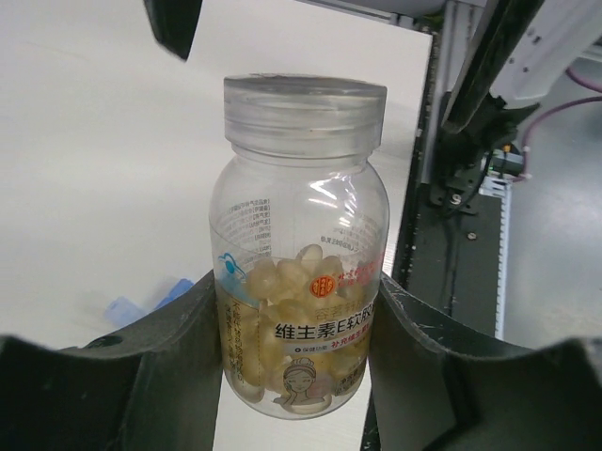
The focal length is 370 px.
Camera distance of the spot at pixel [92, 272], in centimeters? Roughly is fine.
45 centimeters
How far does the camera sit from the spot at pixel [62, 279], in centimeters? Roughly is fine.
44 centimeters
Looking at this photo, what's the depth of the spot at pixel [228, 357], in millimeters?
118 millimeters
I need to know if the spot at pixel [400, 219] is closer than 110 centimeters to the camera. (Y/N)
Y
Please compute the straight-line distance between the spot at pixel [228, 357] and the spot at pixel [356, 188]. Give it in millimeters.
68 millimeters
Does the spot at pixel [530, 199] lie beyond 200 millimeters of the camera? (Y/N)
Y
